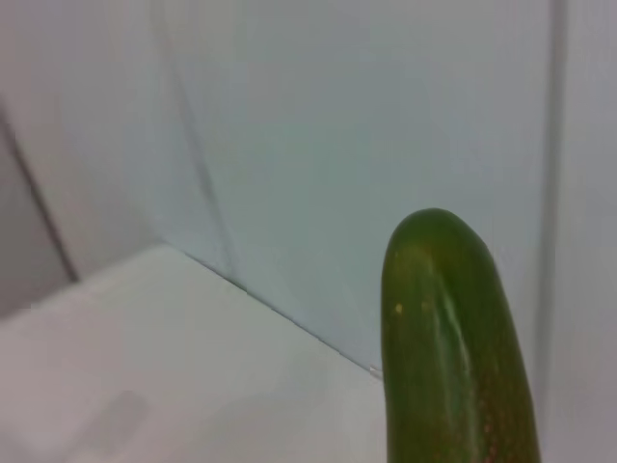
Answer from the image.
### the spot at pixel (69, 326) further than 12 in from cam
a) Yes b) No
a

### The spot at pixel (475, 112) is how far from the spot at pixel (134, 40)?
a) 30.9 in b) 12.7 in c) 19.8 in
b

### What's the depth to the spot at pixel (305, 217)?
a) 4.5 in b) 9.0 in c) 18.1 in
c

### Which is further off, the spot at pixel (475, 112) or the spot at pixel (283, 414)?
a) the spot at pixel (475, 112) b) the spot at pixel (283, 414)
b

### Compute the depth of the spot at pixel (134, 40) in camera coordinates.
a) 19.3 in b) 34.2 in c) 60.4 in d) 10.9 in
a

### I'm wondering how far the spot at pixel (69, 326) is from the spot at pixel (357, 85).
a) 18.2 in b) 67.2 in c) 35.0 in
a

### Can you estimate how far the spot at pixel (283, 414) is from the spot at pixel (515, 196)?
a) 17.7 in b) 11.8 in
b

